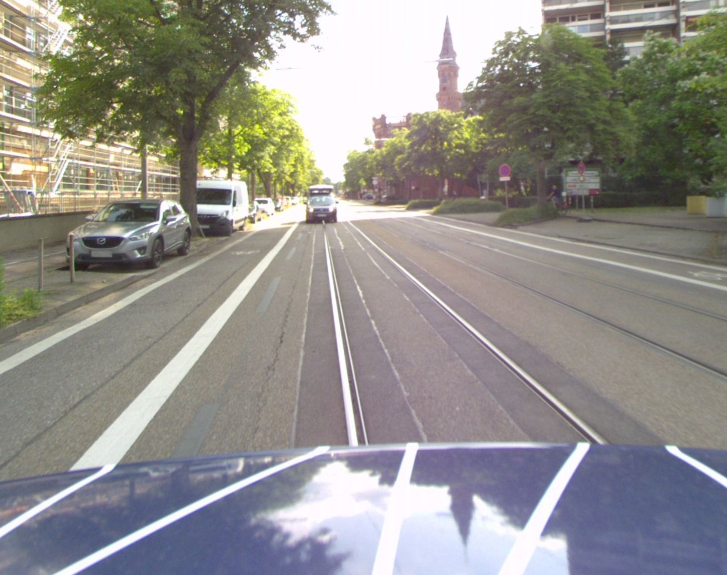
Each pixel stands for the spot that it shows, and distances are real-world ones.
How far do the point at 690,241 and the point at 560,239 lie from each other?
3.80m

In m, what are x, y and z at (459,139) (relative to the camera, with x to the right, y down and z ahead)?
(10.16, -15.04, 49.60)

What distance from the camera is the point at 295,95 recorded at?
144 ft

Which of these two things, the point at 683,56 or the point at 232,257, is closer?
the point at 232,257

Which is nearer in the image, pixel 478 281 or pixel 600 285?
pixel 600 285

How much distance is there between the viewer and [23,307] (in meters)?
7.54

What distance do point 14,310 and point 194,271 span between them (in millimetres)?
5178

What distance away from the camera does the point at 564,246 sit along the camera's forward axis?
550 inches

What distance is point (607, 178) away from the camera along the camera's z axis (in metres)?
37.7

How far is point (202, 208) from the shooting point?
21.6 metres

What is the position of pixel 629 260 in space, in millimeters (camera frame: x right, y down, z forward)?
(6208, -595, 11213)

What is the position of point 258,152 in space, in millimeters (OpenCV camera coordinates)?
(-7149, -9498, 35295)

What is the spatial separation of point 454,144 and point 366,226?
90.2 feet

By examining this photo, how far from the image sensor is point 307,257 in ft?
46.4

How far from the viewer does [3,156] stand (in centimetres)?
2804

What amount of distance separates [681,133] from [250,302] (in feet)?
103

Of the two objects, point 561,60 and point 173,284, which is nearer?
point 173,284

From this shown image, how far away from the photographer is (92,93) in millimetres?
12979

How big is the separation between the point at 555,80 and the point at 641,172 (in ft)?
46.1

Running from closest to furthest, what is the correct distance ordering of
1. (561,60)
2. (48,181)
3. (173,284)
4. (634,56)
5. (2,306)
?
(2,306), (173,284), (561,60), (634,56), (48,181)

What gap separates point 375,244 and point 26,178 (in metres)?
26.9

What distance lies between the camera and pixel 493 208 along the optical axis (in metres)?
35.0

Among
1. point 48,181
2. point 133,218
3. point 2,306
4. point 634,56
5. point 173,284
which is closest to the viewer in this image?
point 2,306
